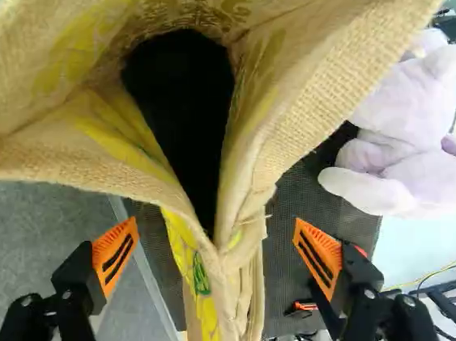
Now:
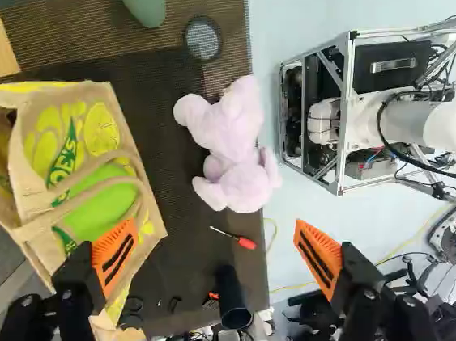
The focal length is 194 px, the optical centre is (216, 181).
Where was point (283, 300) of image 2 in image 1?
hidden
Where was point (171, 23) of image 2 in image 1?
out of view
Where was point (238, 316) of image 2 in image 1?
hidden
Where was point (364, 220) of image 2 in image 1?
[434, 223]
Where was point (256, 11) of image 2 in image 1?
out of view
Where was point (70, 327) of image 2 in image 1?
on the gripper
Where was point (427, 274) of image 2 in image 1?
out of view
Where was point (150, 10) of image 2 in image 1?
out of view
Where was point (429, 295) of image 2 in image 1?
out of view
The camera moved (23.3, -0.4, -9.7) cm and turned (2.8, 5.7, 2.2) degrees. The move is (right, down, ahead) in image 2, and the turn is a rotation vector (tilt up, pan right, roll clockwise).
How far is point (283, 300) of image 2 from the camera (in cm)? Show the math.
Same point in image 1: hidden, so can't triangulate
Depth by eye ≈ 183.4 cm
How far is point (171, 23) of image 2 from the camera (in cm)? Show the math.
Same point in image 1: out of view, so can't triangulate
Depth by eye ≈ 41.4 cm
